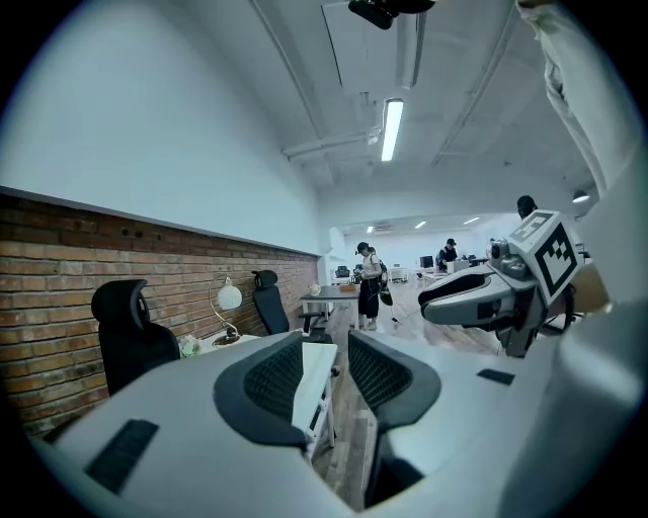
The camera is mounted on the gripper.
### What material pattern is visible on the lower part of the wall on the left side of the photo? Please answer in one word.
Brick

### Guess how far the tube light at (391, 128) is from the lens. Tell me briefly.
I'd say 1.49 metres.

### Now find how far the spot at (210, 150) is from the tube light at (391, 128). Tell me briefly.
roughly 1.99 metres

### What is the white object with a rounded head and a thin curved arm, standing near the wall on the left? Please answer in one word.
Lamp

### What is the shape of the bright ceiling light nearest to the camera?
A long, narrow rectangle

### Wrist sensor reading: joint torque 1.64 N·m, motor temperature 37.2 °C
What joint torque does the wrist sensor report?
1.64 N·m

